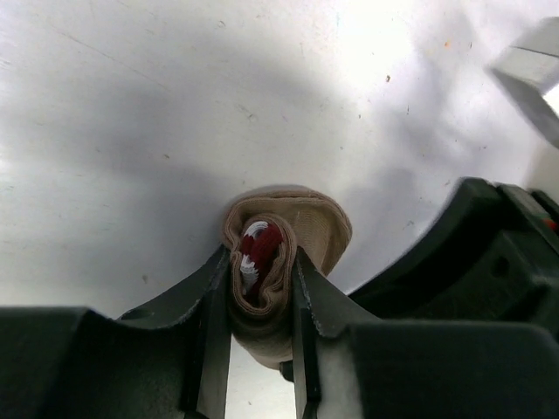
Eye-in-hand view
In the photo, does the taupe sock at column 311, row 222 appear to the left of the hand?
no

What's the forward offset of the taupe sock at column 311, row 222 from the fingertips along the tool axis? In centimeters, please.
1.7 cm in the pointing direction.

